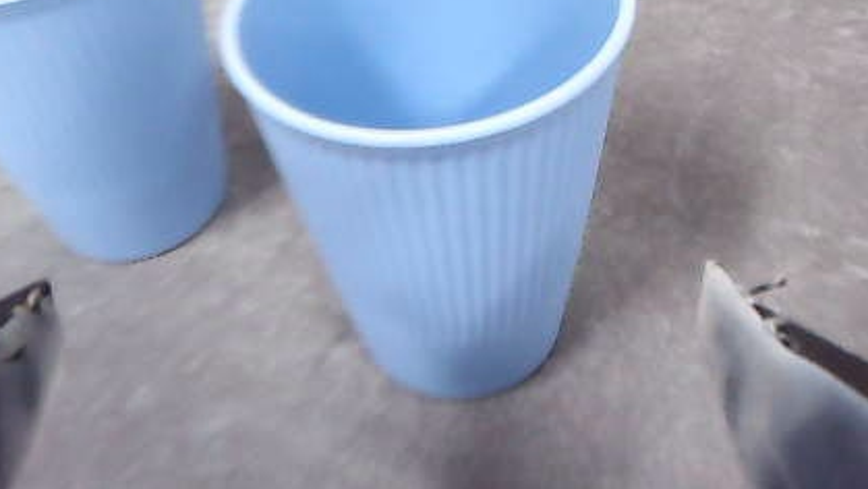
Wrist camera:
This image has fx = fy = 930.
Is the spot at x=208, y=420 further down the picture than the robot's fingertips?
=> Yes.
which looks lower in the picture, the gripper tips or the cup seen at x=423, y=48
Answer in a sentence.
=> The gripper tips are lower in the picture.
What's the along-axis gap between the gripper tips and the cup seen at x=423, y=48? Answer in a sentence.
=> The fingertips would draw even with the cup seen at x=423, y=48 after a forward move of 112 mm.
